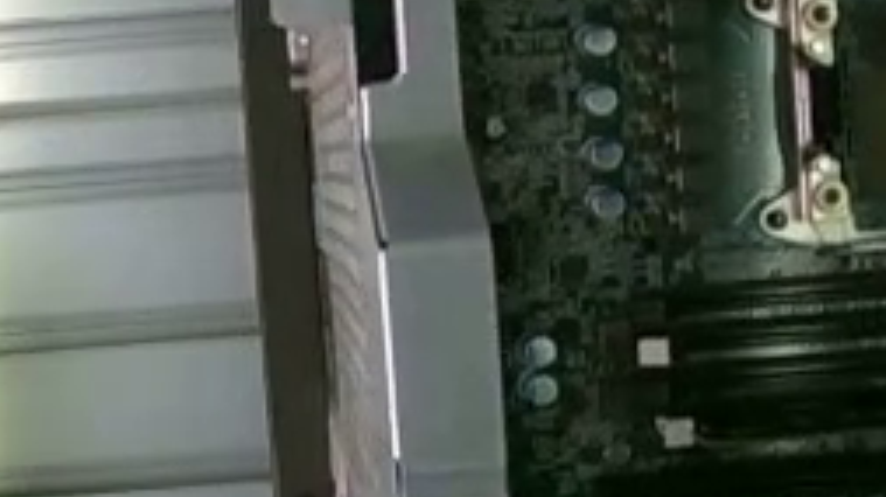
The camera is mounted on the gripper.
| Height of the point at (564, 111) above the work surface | 0.6 inches |
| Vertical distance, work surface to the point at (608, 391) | 0.7 inches |
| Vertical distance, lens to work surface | 14.5 inches |
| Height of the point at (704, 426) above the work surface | 1.2 inches |
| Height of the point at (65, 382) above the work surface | 0.0 inches |
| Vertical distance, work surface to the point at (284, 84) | 0.6 inches |
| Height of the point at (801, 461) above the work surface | 0.6 inches |
